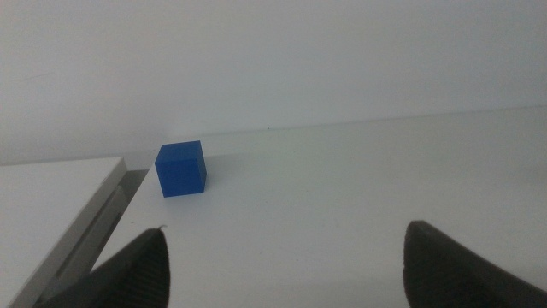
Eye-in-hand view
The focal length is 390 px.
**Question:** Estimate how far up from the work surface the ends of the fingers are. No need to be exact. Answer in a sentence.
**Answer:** The fingertips are 18 centimeters off the work surface.

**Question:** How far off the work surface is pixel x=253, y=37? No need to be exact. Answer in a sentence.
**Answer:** Relative to the work surface, the height of pixel x=253, y=37 is 15 centimeters.

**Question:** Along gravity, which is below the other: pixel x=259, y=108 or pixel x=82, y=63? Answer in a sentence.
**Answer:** The one that's lower is pixel x=259, y=108.

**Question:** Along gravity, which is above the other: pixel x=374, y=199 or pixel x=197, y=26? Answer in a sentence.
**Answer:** The one that's higher is pixel x=197, y=26.

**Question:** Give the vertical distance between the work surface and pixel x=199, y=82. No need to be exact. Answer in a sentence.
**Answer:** Pixel x=199, y=82 is 9 centimeters above the work surface.

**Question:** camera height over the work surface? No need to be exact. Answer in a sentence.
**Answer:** The camera is 26 centimeters above the work surface.

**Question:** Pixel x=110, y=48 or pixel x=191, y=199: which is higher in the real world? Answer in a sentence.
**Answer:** The one that's higher is pixel x=110, y=48.

